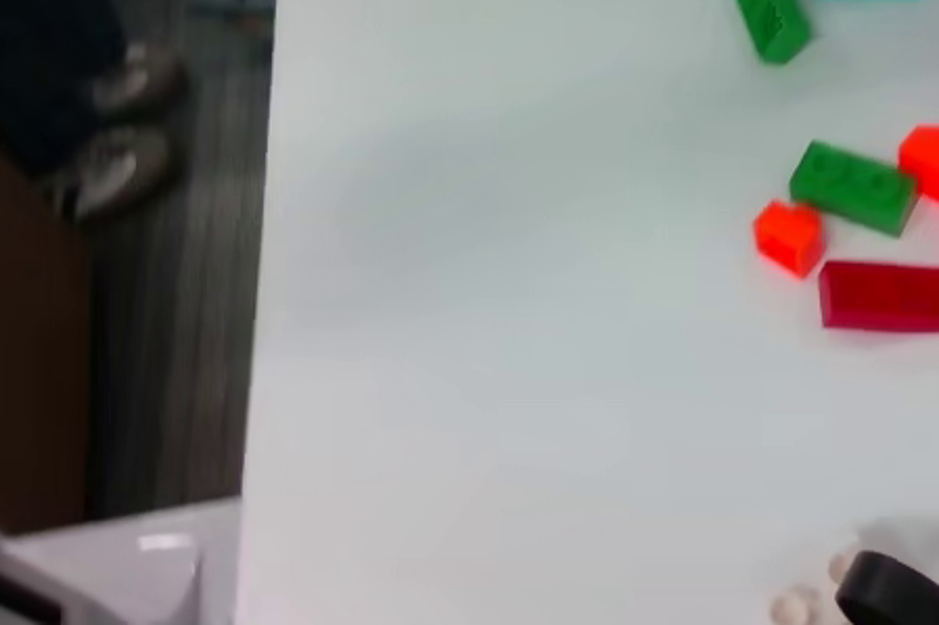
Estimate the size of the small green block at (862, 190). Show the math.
Actual span ≈ 3.2 cm
Endpoints: (797, 168), (911, 208)
Apparent span = √((911 − 797)² + (208 − 168)²) = 121 px
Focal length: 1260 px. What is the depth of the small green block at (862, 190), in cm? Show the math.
Depth = focal length × actual span / apparent span = 1260 × 3.2 / 121 = 33.3 cm
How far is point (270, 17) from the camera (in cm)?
153.8
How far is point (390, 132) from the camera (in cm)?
39.1
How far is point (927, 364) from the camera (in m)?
0.317
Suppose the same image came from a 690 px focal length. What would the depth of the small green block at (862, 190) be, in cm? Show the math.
Depth = focal length × actual span / apparent span = 690 × 3.2 / 121 = 18.2 cm
